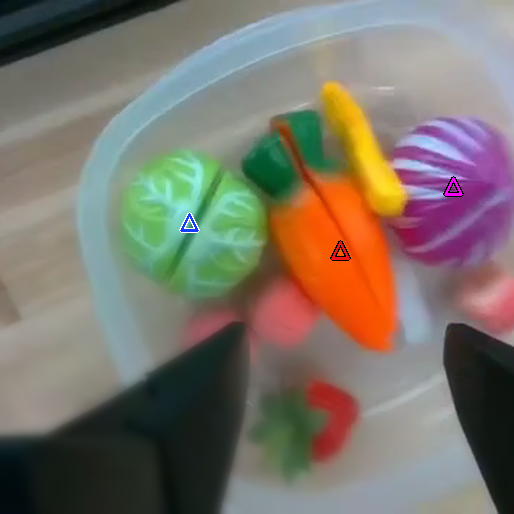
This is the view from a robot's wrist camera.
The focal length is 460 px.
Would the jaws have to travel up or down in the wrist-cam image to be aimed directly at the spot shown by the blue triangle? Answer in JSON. {"value": "up"}
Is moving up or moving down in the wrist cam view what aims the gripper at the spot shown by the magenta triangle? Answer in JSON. {"value": "up"}
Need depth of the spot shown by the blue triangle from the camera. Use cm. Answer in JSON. {"value_cm": 15.0}
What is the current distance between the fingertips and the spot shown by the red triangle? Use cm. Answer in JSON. {"value_cm": 5.5}
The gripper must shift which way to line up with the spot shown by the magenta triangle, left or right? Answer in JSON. {"value": "right"}
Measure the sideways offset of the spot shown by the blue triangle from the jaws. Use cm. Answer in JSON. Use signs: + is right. {"right_cm": -4.8}
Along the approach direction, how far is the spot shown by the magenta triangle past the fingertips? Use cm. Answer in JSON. {"value_cm": 6.4}
